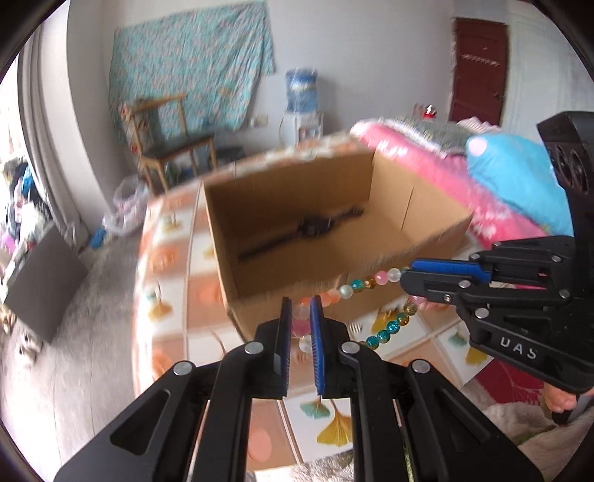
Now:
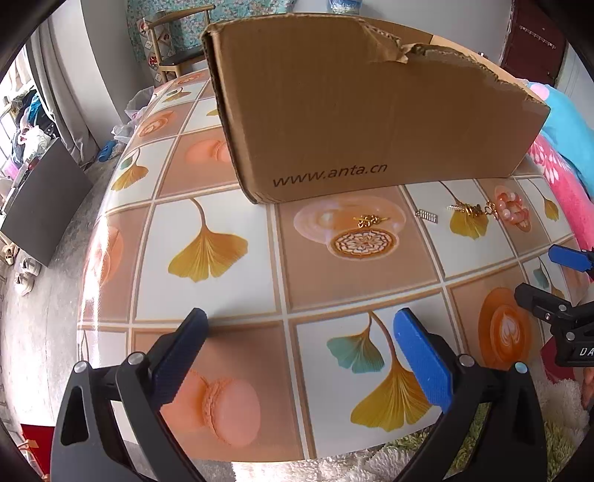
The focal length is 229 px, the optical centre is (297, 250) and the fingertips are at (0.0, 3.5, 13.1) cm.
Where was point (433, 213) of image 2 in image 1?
[359, 324]
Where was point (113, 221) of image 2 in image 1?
[158, 346]
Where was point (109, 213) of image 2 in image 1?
[153, 340]
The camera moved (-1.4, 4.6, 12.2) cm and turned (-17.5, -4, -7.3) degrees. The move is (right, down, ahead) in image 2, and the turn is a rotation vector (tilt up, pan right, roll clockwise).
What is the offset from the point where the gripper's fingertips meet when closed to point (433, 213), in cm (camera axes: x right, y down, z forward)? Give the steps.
In image 1: (359, 324)
Lens distortion: too large to triangulate
Depth by eye ≈ 14.5 cm
Right of the camera ≈ 10.0 cm
Down from the camera ≈ -2.7 cm
From the fingertips = (right, down, depth) - fingertips = (10.0, -2.7, 14.5) - (0.0, 3.5, 13.1) = (10.0, -6.2, 1.4) cm
Between the fingers? no
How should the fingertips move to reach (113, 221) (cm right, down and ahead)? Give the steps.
In image 1: (158, 346)
Lens distortion: too large to triangulate
Depth by eye ≈ 14.6 cm
Right of the camera ≈ -15.5 cm
Down from the camera ≈ -2.5 cm
From the fingertips = (right, down, depth) - fingertips = (-15.5, -2.5, 14.6) - (0.0, 3.5, 13.1) = (-15.5, -6.0, 1.5) cm
Between the fingers? no
